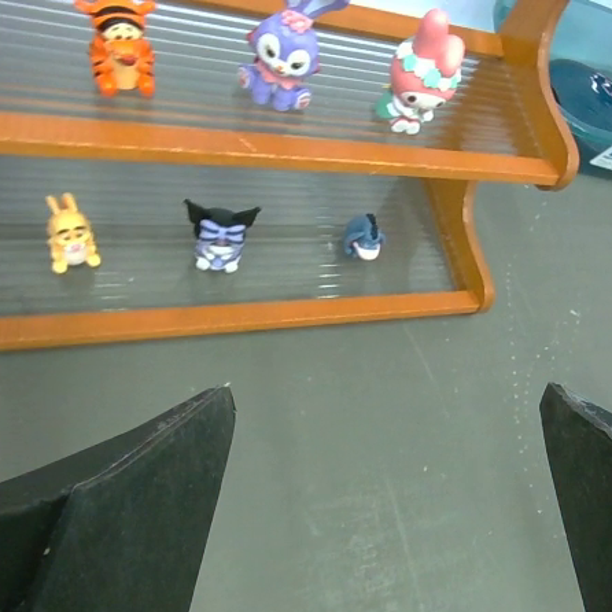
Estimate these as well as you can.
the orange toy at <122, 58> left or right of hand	left
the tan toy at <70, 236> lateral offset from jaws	20.2 cm to the left
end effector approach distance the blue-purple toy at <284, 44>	21.5 cm
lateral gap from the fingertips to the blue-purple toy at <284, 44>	5.4 cm to the left
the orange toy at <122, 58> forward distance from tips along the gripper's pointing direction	18.1 cm
